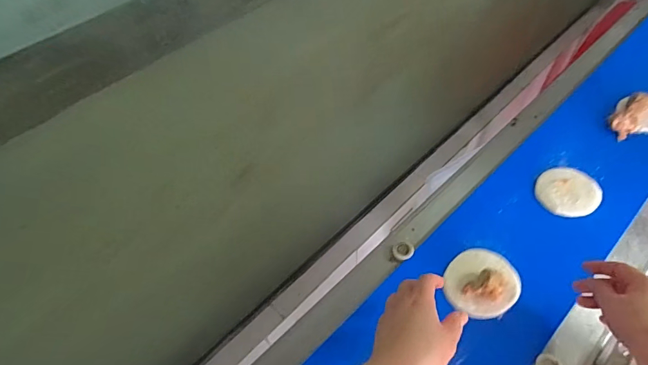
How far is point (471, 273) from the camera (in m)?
0.500
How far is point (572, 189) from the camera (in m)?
0.604
